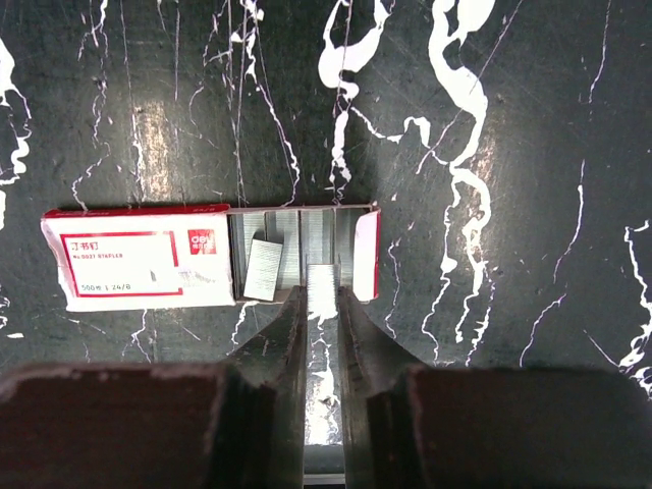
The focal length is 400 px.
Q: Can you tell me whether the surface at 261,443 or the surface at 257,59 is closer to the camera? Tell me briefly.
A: The closer one is the surface at 261,443.
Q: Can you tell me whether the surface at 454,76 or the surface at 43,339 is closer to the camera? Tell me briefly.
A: The closer one is the surface at 454,76.
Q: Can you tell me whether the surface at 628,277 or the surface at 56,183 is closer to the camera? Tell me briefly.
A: The closer one is the surface at 56,183.
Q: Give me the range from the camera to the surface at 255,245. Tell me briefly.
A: The camera is 15.6 cm from the surface at 255,245.
